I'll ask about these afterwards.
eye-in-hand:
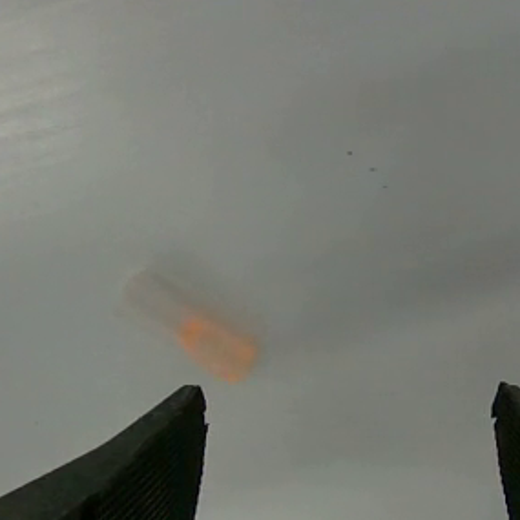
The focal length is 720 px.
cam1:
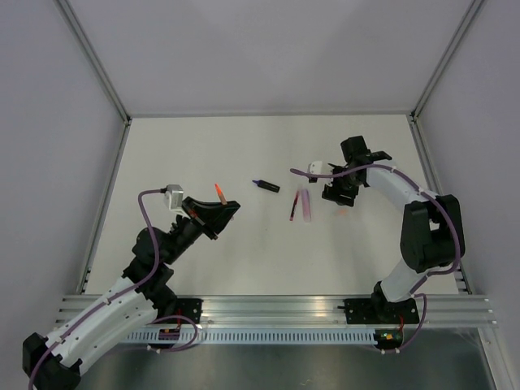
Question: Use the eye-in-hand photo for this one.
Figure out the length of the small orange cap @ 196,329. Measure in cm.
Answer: Best guess, 4.4 centimetres.

